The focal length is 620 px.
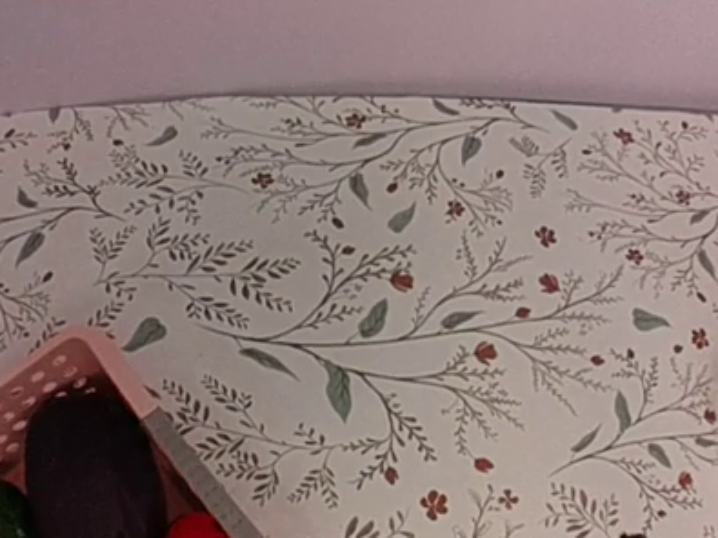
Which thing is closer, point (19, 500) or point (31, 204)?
point (19, 500)

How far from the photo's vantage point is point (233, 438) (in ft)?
1.17

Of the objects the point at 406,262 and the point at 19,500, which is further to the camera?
the point at 406,262

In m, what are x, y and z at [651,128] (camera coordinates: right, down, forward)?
(0.267, -0.128, 0.513)

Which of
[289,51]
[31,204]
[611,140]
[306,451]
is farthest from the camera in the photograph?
[611,140]

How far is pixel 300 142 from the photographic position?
469 millimetres

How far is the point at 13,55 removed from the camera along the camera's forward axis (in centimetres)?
41.8

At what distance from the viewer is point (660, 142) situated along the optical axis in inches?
19.95

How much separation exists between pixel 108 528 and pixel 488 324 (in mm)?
265

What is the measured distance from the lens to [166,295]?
0.40 metres

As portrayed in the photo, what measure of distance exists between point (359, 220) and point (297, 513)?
0.20 meters

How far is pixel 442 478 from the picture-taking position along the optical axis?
353 mm

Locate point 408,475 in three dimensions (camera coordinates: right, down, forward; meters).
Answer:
(0.029, 0.122, 0.353)

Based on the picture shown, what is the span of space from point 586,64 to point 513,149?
11.2 centimetres

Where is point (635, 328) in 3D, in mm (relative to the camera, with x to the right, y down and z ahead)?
(197, 43, 412)

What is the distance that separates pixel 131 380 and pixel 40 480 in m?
0.07

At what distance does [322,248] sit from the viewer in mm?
424

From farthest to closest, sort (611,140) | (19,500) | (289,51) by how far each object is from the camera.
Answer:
1. (611,140)
2. (289,51)
3. (19,500)

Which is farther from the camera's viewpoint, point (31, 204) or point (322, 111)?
point (322, 111)

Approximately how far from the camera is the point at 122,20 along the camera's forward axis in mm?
412

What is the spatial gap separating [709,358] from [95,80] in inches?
20.61

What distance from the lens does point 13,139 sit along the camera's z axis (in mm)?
454
